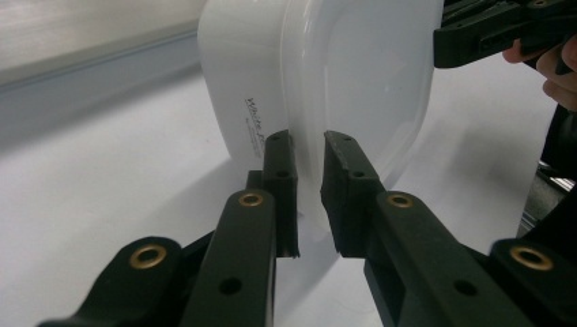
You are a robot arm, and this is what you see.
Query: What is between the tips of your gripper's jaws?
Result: The rim of a white container
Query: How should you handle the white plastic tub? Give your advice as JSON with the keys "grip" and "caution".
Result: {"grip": "pinch the rim between the jaws", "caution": "use gentle force so the thin plastic doesn't bend or slip"}
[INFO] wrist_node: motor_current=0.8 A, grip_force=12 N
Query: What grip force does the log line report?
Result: 12 N
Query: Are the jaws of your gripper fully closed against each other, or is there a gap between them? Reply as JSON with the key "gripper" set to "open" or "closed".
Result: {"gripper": "open"}
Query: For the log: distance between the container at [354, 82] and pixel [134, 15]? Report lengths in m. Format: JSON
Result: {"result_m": 0.189}
